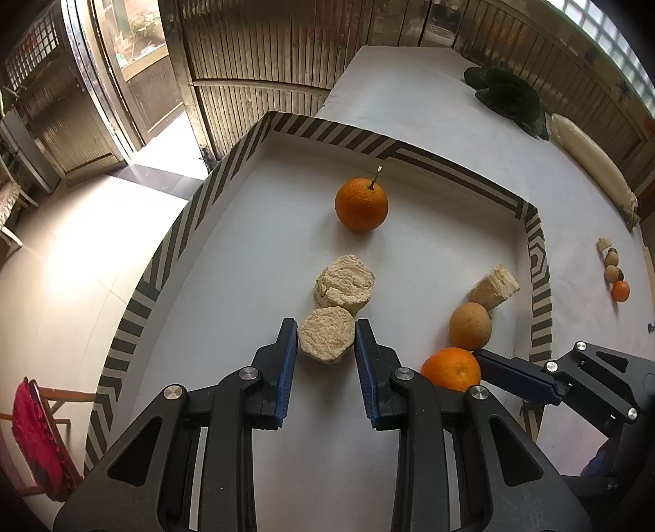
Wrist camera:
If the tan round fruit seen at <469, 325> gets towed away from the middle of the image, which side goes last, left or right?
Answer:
Left.
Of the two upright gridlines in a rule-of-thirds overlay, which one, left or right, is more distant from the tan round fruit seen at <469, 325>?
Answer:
Left.
